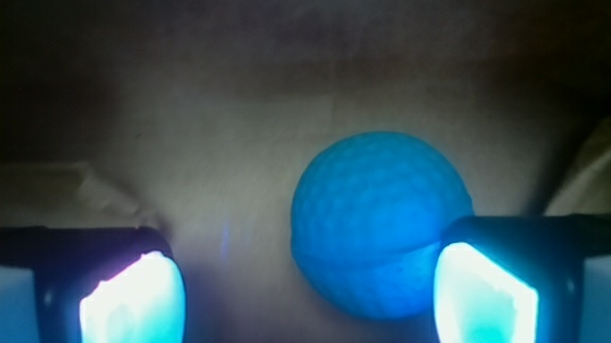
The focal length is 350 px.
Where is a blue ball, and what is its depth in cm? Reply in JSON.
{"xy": [377, 198], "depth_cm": 6.9}
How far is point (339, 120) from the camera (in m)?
0.10
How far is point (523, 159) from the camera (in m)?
0.10
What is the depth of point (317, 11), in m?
0.09
